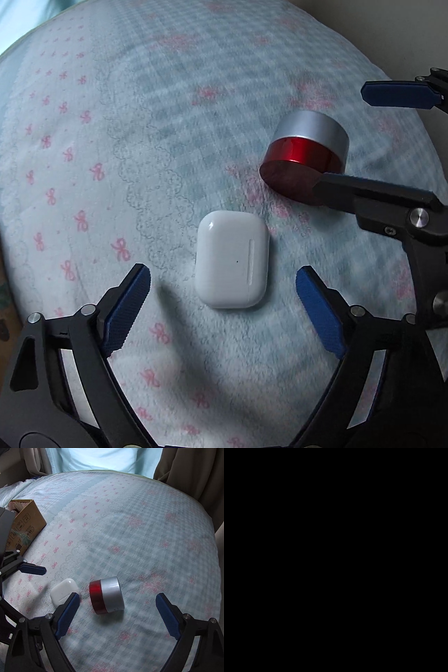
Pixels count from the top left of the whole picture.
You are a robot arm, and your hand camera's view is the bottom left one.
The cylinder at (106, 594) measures 1.6 inches across.
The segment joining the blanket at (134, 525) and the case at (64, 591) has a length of 8.1 inches.
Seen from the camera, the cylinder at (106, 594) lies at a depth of 5.2 inches.
